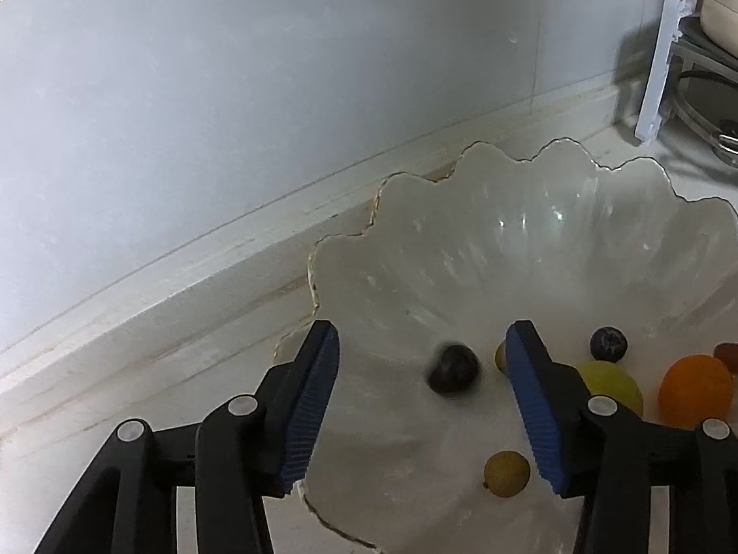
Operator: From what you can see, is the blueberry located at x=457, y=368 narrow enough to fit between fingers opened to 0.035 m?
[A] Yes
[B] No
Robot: [A] Yes
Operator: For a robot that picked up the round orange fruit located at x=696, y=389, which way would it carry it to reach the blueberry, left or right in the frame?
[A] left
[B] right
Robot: [A] left
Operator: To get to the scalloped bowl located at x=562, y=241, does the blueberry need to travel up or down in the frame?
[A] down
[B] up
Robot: [B] up
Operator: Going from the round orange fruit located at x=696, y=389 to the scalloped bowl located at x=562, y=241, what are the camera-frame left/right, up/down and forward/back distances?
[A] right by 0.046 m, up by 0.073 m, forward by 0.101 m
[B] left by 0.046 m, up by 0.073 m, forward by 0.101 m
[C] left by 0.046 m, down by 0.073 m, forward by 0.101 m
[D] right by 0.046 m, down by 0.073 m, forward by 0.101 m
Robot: [B] left by 0.046 m, up by 0.073 m, forward by 0.101 m
